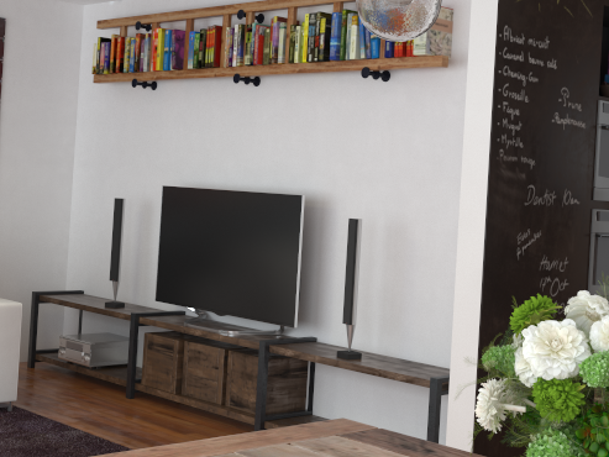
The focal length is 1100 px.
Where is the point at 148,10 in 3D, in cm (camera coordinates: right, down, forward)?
(-102, -143, 713)

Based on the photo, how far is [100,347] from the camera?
6.92 meters

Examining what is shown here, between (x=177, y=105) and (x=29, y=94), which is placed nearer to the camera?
(x=177, y=105)

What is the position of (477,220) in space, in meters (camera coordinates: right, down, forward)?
(0.71, -0.03, 4.53)

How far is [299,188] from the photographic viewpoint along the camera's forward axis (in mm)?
6074

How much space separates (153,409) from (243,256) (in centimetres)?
103

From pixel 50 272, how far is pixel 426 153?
334cm

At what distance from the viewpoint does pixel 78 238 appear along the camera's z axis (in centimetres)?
766

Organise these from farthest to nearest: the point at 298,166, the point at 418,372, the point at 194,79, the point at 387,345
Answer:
the point at 194,79 → the point at 298,166 → the point at 387,345 → the point at 418,372

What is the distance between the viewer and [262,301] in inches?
236

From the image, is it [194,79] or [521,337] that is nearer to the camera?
[521,337]

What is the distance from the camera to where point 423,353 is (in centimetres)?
543

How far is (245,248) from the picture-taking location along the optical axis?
20.0 feet

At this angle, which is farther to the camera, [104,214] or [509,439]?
[104,214]

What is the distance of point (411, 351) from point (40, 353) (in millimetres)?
3004

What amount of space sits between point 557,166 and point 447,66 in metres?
0.76

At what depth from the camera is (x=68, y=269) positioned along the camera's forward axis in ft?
25.4

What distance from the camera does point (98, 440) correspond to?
17.7ft

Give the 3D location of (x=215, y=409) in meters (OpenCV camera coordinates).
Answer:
(-0.48, 0.98, 6.02)

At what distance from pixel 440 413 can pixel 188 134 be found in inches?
106

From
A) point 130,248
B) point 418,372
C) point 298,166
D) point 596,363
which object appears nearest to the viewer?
point 596,363

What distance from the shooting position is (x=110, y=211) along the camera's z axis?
24.2ft

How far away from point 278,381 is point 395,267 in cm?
91
